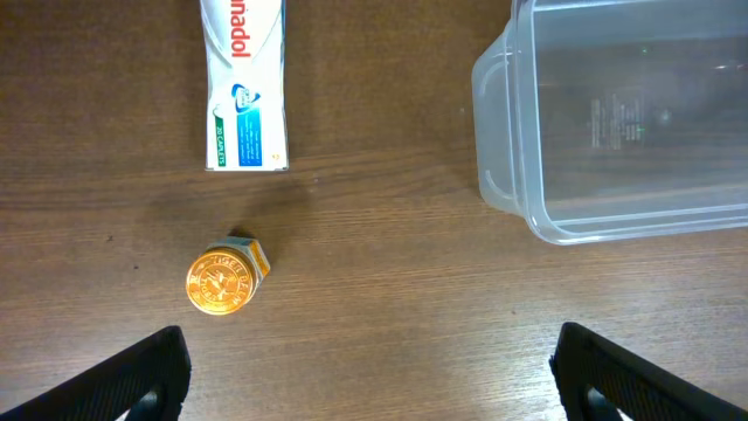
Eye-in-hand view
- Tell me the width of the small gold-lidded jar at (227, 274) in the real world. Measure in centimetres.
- That'd be about 3.7 centimetres.
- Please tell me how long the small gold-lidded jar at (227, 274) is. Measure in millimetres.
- Around 56 millimetres, longest side.
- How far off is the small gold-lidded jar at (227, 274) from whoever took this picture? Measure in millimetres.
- It's 220 millimetres away.
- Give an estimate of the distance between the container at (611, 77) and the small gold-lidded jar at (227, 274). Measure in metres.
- ~0.305 metres
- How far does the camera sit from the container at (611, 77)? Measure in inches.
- Around 11.2 inches.
